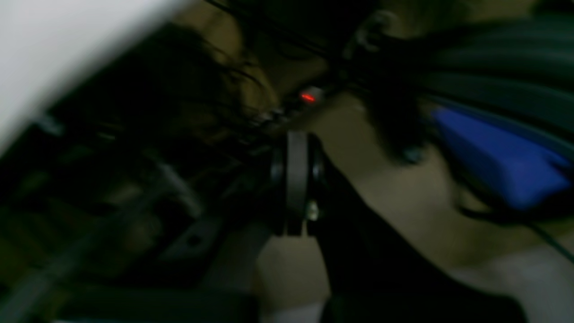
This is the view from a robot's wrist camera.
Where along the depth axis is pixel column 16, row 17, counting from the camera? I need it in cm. It's about 10.8 centimeters away.
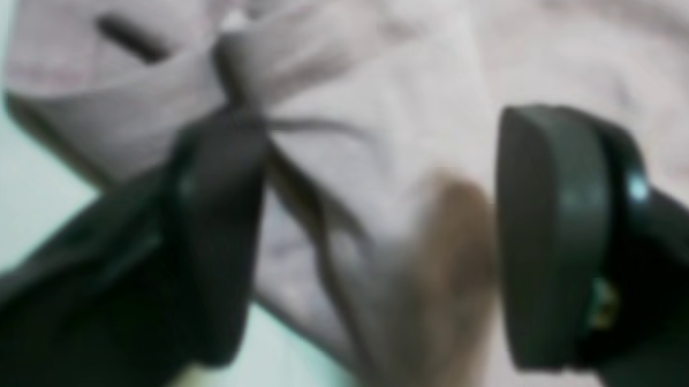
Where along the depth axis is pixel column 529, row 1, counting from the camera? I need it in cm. It's about 15.6 centimeters away.
